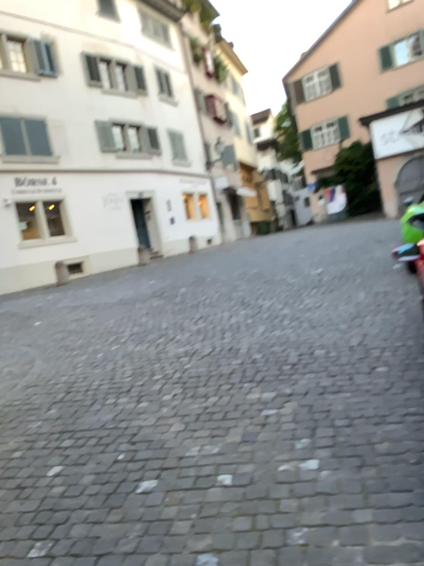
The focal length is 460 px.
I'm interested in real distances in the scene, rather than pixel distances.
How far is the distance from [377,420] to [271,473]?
75 cm

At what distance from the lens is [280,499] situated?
2.12m

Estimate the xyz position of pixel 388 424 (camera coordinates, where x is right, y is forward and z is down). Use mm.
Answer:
(1001, 2609, 831)

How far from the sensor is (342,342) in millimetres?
4129

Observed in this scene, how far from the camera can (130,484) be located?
2.52 meters

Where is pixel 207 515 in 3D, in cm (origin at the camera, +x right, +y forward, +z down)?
(-2, 213, 109)

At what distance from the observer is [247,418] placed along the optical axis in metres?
3.03

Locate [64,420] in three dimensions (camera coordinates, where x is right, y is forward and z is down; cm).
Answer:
(-115, 361, 112)

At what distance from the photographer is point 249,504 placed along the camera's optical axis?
2143 mm

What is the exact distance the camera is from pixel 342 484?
2154 mm

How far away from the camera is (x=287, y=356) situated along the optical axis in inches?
161

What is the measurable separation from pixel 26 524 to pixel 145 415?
118 centimetres

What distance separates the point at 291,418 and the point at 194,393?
993 mm

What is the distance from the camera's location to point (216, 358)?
446cm

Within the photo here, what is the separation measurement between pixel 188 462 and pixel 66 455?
899 mm

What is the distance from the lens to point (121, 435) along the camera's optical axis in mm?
3141
